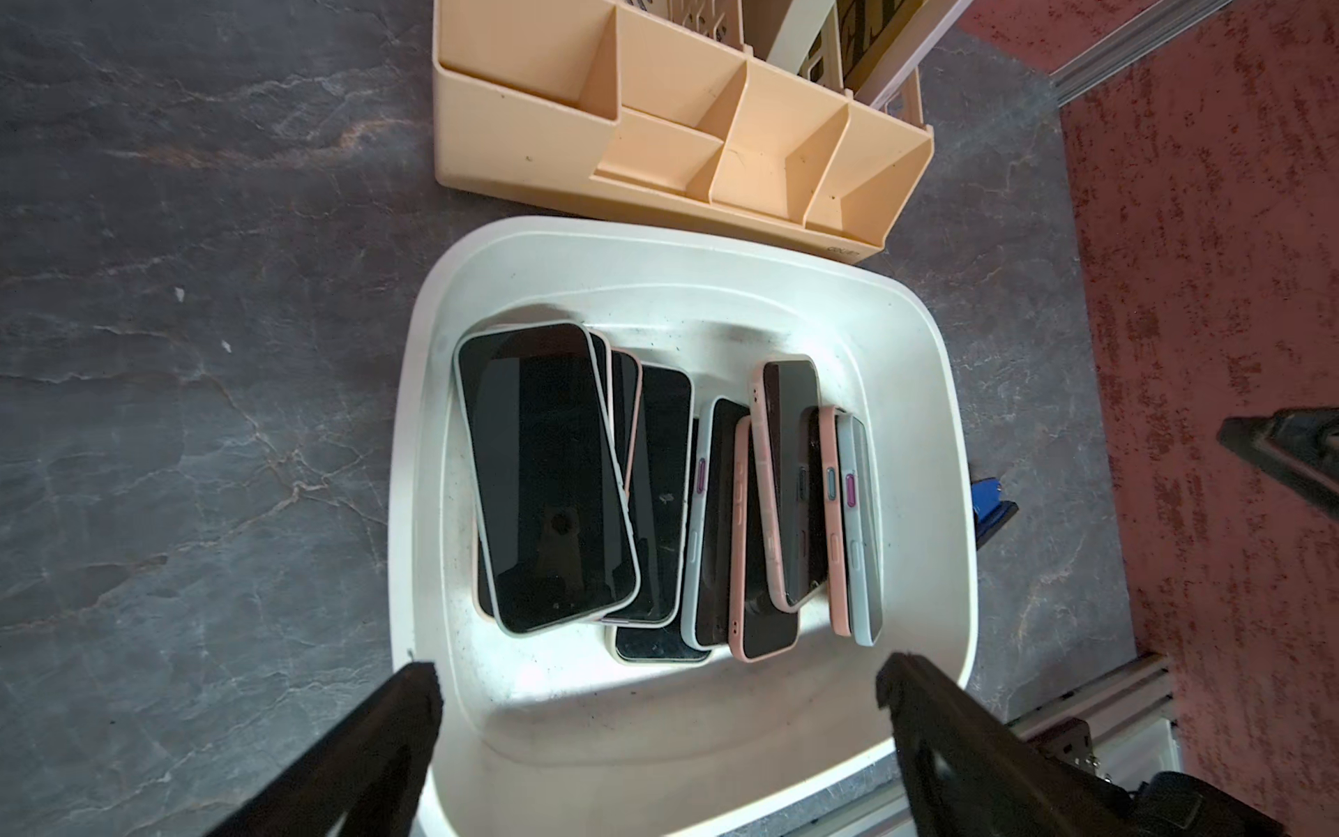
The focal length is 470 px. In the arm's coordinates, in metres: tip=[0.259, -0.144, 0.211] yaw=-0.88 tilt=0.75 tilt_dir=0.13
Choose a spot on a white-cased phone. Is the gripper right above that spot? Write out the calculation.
White-cased phone: at (542, 478)
Spot straight below the gripper: (526, 567)
Error right in the picture: about 0.007 m
Error up in the picture: about 0.042 m
Picture right, in the arm's axes = (cos(yaw), sin(yaw)) = (cos(-0.88), sin(-0.88)) = (0.637, -0.771)
Picture up, in the arm's axes = (-sin(yaw), cos(yaw)) = (0.771, 0.637)
Move = error right * picture right + error up * picture up = 0.007 * (0.637, -0.771) + 0.042 * (0.771, 0.637) = (0.037, 0.021) m
Goal = tip + move = (0.259, -0.144) + (0.037, 0.021) = (0.296, -0.123) m
Length of the move = sqrt(0.037^2 + 0.021^2) = 0.043 m
Lined up (within 0.02 m)? 0.043 >= 0.02, so no
